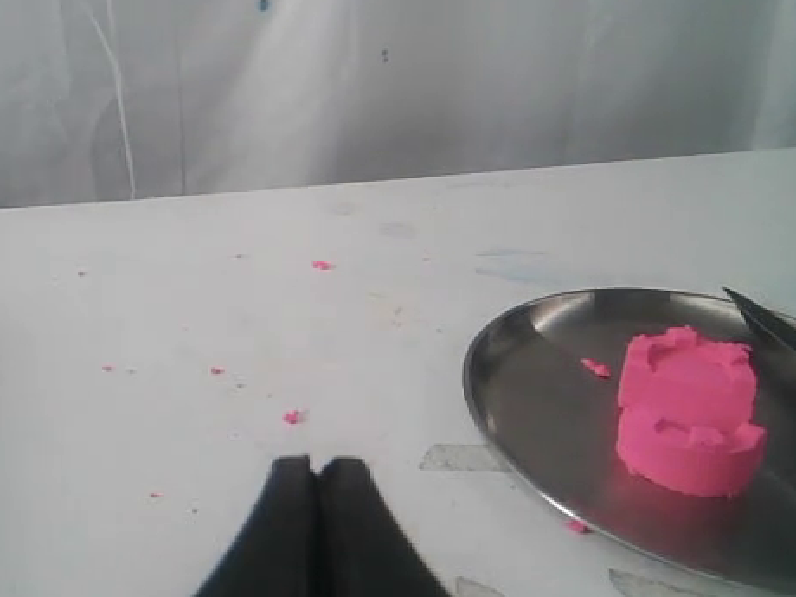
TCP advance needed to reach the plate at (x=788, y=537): 21.3 centimetres
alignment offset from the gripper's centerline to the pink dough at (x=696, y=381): right: 18.8 centimetres / down: 11.6 centimetres
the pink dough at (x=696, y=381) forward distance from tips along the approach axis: 27.6 centimetres
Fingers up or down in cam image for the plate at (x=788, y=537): down
